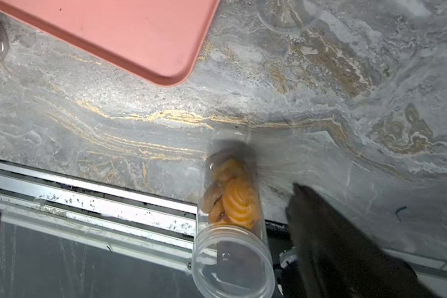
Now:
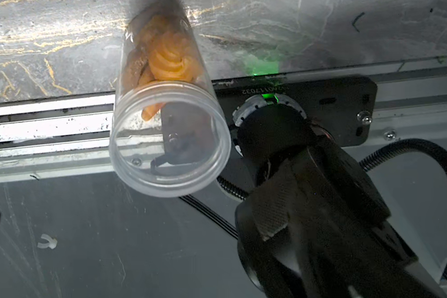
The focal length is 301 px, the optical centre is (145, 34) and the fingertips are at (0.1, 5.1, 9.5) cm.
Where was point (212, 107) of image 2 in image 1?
[265, 255]
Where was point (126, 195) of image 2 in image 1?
[175, 293]
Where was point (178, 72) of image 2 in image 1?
[243, 214]
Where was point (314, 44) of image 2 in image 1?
[359, 218]
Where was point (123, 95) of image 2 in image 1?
[204, 225]
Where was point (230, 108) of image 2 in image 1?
[278, 250]
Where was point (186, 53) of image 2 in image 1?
[250, 200]
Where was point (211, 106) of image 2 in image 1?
[264, 254]
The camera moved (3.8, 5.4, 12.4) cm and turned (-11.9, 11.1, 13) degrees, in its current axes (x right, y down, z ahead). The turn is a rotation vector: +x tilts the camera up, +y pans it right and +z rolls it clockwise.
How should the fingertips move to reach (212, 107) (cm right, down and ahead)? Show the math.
In image 1: (265, 255)
Lens distortion: small, but non-square pixels can throw off triangulation
Depth by eye ≈ 16.4 cm
Right of the camera ≈ 3.7 cm
Down from the camera ≈ 3.7 cm
Offset = (right, down, depth) - fingertips = (3.7, 3.7, 16.4) - (0.1, 5.1, 9.5) = (3.6, -1.4, 6.9) cm
Would the fingertips close on that exact spot? no
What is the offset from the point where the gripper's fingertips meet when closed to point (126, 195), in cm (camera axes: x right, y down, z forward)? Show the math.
In image 1: (175, 293)
Lens distortion: small, but non-square pixels can throw off triangulation
Depth by eye ≈ 32.9 cm
Right of the camera ≈ -2.1 cm
Down from the camera ≈ 16.3 cm
Offset = (right, down, depth) - fingertips = (-2.1, 16.3, 32.9) - (0.1, 5.1, 9.5) = (-2.2, 11.2, 23.4) cm
Would the fingertips close on that exact spot? no
